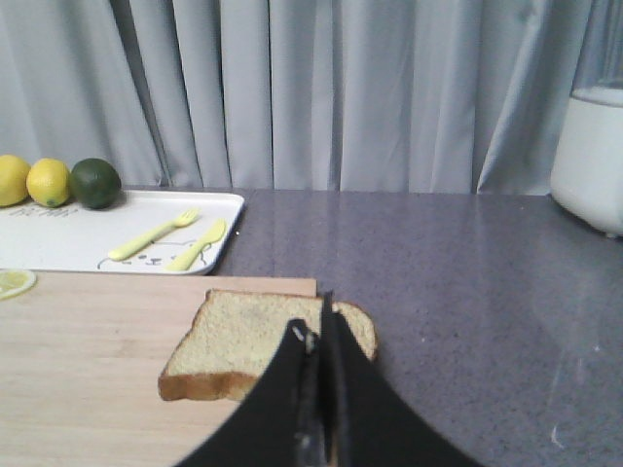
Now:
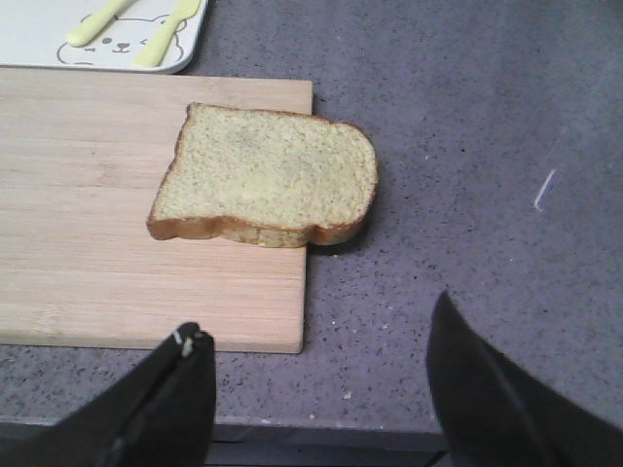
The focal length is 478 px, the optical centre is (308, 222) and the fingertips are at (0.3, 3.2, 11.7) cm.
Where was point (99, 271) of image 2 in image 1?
[104, 428]
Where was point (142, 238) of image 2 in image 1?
[150, 399]
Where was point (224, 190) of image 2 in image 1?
[234, 351]
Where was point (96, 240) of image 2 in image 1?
[106, 401]
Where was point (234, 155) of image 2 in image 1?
[245, 325]
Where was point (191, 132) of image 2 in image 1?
[208, 309]
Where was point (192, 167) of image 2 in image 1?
[206, 335]
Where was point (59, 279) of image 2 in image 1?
[63, 435]
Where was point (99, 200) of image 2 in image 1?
[115, 368]
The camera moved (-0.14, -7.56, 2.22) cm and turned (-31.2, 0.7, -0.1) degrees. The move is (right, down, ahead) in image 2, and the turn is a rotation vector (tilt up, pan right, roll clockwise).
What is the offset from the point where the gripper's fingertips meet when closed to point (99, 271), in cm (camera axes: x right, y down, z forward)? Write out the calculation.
In image 1: (104, 428)
Lens distortion: small
Corrected for the turn = (104, 428) rotated by (31.2, -0.7, 0.1) degrees = (112, 156)
Shift in y = 156 - 271 = -115 px
Pixels from centre = 156 - 222 = -66 px
Depth = (focal length × move down - pixels from centre × move ahead) / shift = (478 × (-7.56) - (-66) × 2.22) / (-115) = (-3613.68 - (-146.52)) / (-115) = -3467.16 / (-115) = 30.1 cm
Right of the camera ≈ -13.0 cm
Down from the camera ≈ 3.1 cm
Offset = (right, down, depth) - fingertips = (-13.0, 3.1, 30.1) - (0.3, 3.2, 11.7) = (-13.3, -0.1, 18.4) cm
Is that point where the fingertips would close? no
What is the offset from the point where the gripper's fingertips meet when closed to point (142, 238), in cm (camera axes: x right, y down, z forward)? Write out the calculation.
In image 1: (150, 399)
Lens distortion: small
Corrected for the turn = (150, 399) rotated by (31.2, -0.7, 0.1) degrees = (151, 130)
Shift in y = 130 - 238 = -108 px
Pixels from centre = 130 - 222 = -92 px
Depth = (focal length × move down - pixels from centre × move ahead) / shift = (478 × (-7.56) - (-92) × 2.22) / (-108) = (-3613.68 - (-204.24)) / (-108) = -3409.44 / (-108) = 31.6 cm
Right of the camera = (x - centre x) × depth / focal length = (142 - 308) × 31.6 / 478 = -11.0 cm
Down from the camera = (y - centre y) × depth / focal length = (238 - 222) × 31.6 / 478 = 1.1 cm
Offset = (right, down, depth) - fingertips = (-11.0, 1.1, 31.6) - (0.3, 3.2, 11.7) = (-11.3, -2.1, 19.9) cm
Is that point where the fingertips would close? no
